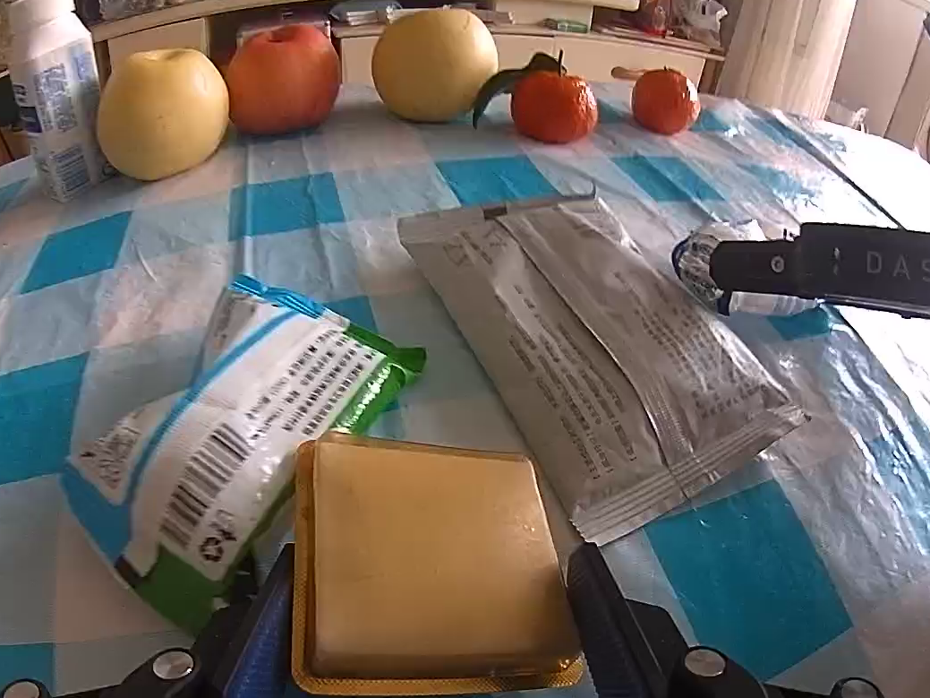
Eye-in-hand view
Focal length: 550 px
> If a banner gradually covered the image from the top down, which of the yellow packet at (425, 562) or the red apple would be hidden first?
the red apple
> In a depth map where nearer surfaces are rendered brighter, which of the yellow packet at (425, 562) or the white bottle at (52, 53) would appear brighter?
the yellow packet
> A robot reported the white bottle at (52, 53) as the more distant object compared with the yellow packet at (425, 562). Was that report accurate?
yes
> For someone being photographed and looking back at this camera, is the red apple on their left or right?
right
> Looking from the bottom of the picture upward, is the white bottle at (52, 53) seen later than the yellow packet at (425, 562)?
yes
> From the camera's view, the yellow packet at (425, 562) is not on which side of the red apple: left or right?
left
